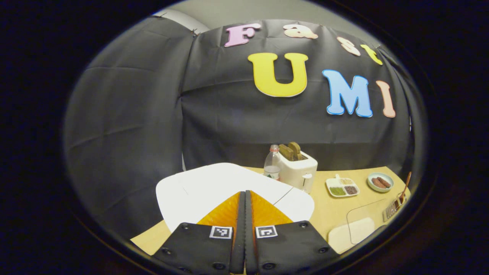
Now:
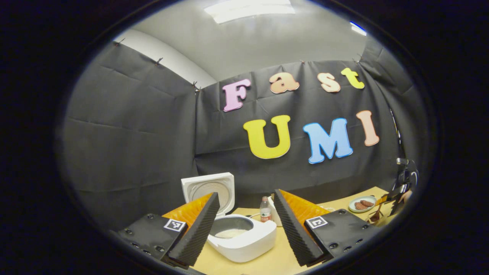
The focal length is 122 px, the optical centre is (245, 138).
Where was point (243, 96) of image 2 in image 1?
[250, 35]
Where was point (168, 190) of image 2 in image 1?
[140, 139]
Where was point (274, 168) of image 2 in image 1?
[284, 111]
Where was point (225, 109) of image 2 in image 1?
[227, 45]
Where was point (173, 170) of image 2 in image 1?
[150, 112]
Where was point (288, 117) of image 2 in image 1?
[305, 57]
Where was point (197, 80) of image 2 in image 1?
[197, 28]
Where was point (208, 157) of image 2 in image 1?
[197, 96]
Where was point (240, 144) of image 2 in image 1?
[241, 77]
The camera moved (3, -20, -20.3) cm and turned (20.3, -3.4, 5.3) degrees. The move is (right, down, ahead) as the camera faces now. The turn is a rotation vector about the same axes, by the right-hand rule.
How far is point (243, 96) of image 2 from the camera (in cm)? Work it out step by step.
Match in image 1: (250, 35)
Lens distortion: too large to triangulate
Depth by eye ≈ 101.4 cm
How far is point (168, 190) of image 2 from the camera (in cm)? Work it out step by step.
Match in image 1: (140, 139)
Lens distortion: too large to triangulate
Depth by eye ≈ 69.0 cm
